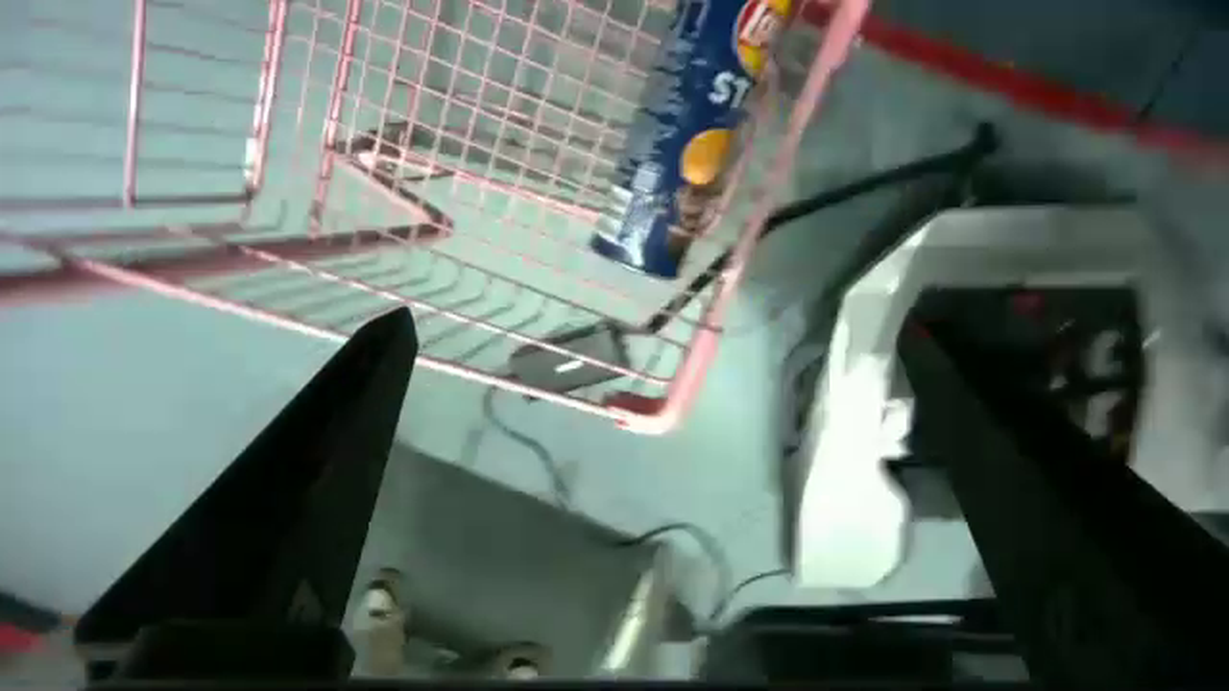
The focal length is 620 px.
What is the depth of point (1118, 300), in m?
0.78
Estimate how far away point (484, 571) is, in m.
1.41
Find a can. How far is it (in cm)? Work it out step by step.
Position in the image: (715, 54)
Edge pixels: (641, 106), (731, 142)
Size in the image = sqrt((731 - 641)**2 + (142 - 106)**2) = 97 px
True size ~ 6.2 cm
Distance = focal length * true size / size in the image = 620 * 6.2 / 97 = 39.6 cm
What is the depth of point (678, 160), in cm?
39.7
